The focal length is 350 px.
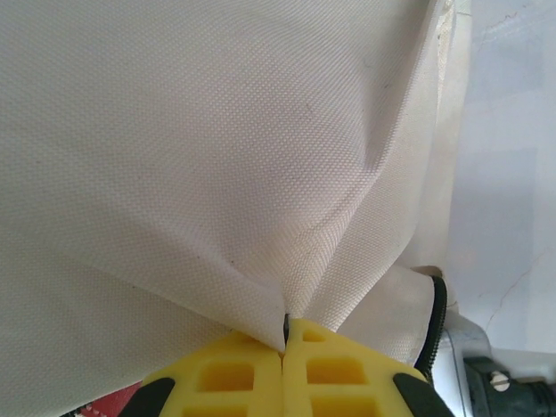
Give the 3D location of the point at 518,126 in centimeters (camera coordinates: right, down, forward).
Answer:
(26.1, -9.0, 37.6)

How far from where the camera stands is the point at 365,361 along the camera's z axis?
0.068 metres

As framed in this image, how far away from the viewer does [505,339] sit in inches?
15.19

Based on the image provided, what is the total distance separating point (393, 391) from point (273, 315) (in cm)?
3.2

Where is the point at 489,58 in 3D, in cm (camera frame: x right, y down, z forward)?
(21.1, -15.0, 34.4)

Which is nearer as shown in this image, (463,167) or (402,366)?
(402,366)

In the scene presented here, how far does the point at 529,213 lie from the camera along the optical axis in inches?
15.61

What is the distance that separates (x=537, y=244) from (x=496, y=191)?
4.31 inches

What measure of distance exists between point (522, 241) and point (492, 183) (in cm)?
9.1

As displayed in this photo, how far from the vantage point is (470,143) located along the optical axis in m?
0.335

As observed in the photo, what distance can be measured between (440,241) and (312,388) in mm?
300

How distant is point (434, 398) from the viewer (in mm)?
56

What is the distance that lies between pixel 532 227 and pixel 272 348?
0.441 m

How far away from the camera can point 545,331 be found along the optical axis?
0.429m

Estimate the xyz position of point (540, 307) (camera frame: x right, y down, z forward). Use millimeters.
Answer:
(318, 120, 420)

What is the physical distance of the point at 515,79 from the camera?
36.8 cm

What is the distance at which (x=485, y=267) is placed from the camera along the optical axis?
0.357 meters

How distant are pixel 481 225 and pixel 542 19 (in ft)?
0.816

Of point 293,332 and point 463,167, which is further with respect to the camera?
point 463,167

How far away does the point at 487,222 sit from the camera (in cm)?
35.7
